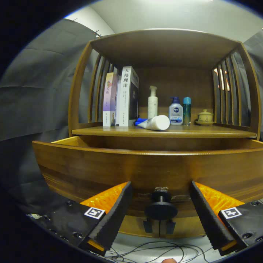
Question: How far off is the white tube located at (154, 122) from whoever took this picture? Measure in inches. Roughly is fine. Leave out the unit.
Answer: 11

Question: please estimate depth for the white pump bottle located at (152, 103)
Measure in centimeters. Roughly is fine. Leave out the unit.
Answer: 49

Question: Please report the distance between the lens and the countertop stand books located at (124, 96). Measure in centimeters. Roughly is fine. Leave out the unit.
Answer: 42

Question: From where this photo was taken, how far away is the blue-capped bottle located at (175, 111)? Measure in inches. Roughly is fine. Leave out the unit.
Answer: 18

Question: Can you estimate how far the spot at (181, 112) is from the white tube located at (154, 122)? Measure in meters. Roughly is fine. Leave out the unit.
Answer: 0.25

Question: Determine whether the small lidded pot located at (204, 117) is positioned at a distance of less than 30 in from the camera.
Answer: Yes

